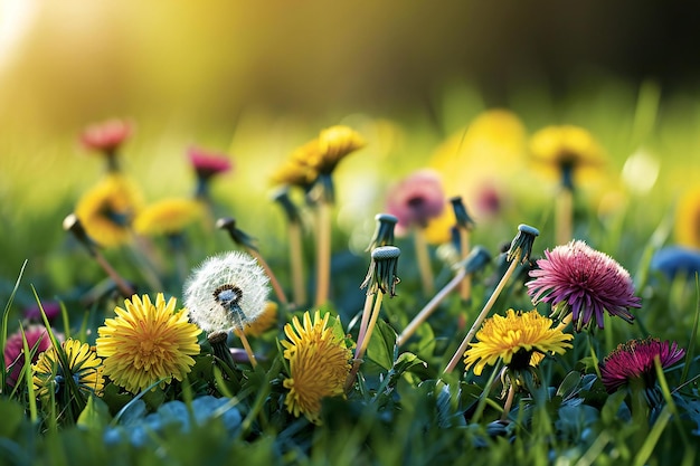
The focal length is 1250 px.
real length of the blurred pink flower seen at 637,362 (millimetres)? A rough figure will do. Digits only.
Answer:
34
Tell me the distance between the camera and the yellow dandelion flower seen at 314,364. Give it in millimetres. A rough figure will do. Digits only.
Answer:
489
Along its longest axis, how long is the yellow dandelion flower seen at 314,364 (millimetres)? A rough figure will do. Digits only.
Answer:
44
Does the dandelion seed measure less than 77 millimeters from side to side?
Answer:
Yes.
How long would the purple flower seen at 583,285 be if I held it up to a ruler (millimetres)? A rough figure will do. Digits only.
Answer:
45
